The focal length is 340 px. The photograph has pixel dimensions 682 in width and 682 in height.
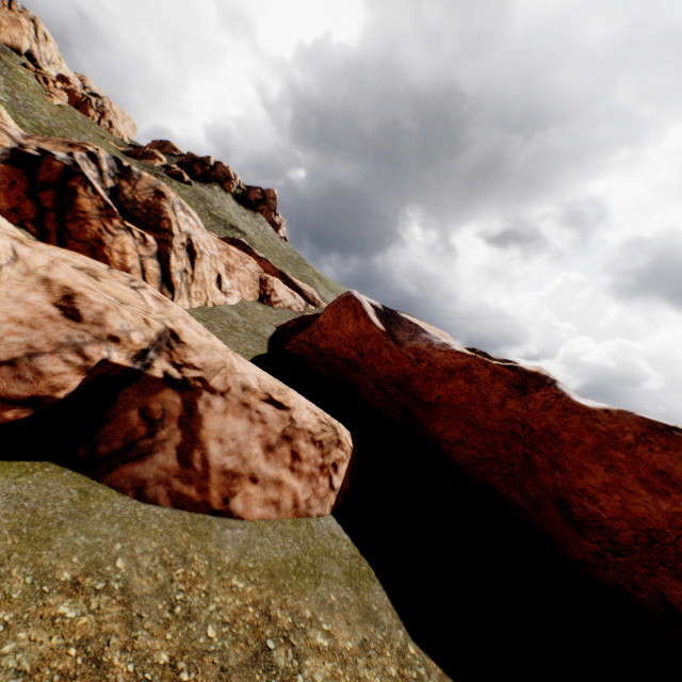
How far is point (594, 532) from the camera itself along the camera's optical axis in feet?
45.4

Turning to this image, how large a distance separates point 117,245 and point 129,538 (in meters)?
14.3

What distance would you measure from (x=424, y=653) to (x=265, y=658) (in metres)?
4.04

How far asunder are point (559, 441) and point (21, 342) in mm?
17777

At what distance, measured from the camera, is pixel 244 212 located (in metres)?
67.4

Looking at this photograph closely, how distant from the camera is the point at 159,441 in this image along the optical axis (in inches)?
336

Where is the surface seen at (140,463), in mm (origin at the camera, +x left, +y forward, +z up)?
(4809, 8164, -2921)

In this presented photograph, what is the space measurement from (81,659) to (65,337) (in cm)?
581

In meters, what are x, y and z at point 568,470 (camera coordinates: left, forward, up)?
(-9.41, 14.11, -5.36)

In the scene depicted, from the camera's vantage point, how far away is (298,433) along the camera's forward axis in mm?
11133

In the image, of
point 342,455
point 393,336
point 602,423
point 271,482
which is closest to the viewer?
point 271,482

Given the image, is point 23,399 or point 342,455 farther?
point 342,455

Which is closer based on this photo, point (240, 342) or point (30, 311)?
point (30, 311)

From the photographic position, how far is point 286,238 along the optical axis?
7362 cm

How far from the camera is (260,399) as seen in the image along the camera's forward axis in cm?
1077

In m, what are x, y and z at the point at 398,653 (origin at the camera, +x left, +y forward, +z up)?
(-1.29, 7.71, -7.07)

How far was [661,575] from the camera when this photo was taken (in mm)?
12781

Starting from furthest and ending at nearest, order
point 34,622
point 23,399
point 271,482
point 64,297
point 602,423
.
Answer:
point 602,423
point 271,482
point 64,297
point 23,399
point 34,622

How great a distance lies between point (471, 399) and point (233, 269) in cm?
2160

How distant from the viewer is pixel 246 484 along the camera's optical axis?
30.6ft

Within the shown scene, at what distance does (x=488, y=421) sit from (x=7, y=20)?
3588 inches

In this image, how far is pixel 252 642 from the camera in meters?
6.48

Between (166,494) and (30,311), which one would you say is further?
(166,494)
